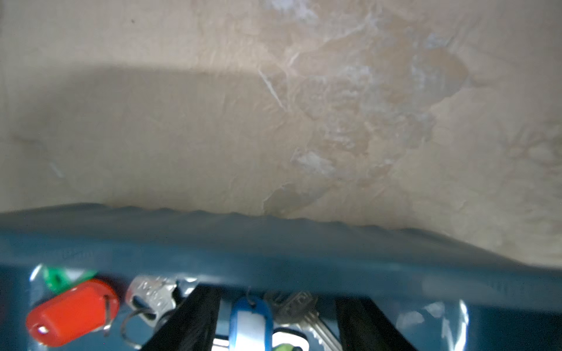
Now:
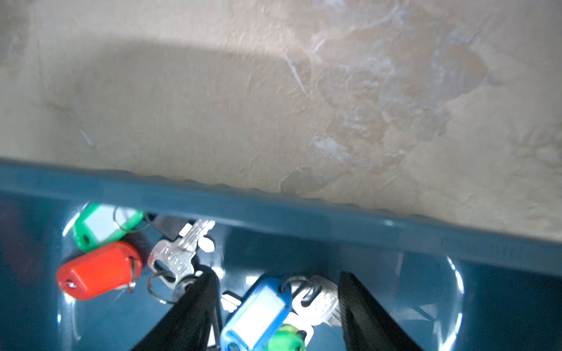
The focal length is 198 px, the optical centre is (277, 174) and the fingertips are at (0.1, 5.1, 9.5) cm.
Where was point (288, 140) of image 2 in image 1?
[269, 158]
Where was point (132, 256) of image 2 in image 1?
[107, 294]
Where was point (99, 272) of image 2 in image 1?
[72, 314]
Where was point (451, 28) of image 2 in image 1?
[427, 32]
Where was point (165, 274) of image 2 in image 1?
[144, 311]
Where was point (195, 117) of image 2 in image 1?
[170, 140]
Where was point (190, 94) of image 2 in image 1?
[164, 117]
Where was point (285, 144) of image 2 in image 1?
[266, 162]
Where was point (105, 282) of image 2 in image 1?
[78, 325]
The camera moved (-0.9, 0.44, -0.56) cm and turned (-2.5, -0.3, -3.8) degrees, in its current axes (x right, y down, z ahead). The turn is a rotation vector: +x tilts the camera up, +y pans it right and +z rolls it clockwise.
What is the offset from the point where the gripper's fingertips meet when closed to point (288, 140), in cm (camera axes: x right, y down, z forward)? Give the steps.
Same point in image 1: (269, 158)
Lens distortion: small
Without the rotation = (269, 158) rotated by (2.5, 0.3, 3.8) degrees = (271, 149)
Disparity in x = 271 - 288 = -17 px
Pixels from centre = 271 - 277 = -6 px
Depth = (focal length * move right - pixels from centre * move ahead) / disparity = (198 * (-0.9) - (-6) * (-0.56)) / (-17) = (-178.2 - 3.36) / (-17) = -181.56 / (-17) = 10.7 cm
Right of the camera = (x - centre x) * depth / focal length = (288 - 277) * 10.7 / 198 = 0.6 cm
Down from the camera = (y - centre y) * depth / focal length = (140 - 174) * 10.7 / 198 = -1.8 cm
Offset = (right, down, depth) - fingertips = (0.6, -1.8, 10.7) - (0.1, 5.1, 9.5) = (0.5, -6.9, 1.2) cm
Would the fingertips close on that exact spot? no
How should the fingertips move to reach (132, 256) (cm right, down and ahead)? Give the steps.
Same point in image 1: (107, 294)
Lens distortion: small
Without the rotation = (107, 294) rotated by (2.5, 0.3, 3.8) degrees = (106, 271)
Disparity in x = 106 - 132 = -26 px
Pixels from centre = 106 - 277 = -171 px
Depth = (focal length * move right - pixels from centre * move ahead) / disparity = (198 * (-0.9) - (-171) * (-0.56)) / (-26) = (-178.2 - 95.76) / (-26) = -273.96 / (-26) = 10.5 cm
Right of the camera ~ -7.7 cm
Down from the camera ~ 4.1 cm
Offset = (right, down, depth) - fingertips = (-7.7, 4.1, 10.5) - (0.1, 5.1, 9.5) = (-7.8, -1.0, 1.0) cm
Would the fingertips close on that exact spot? no
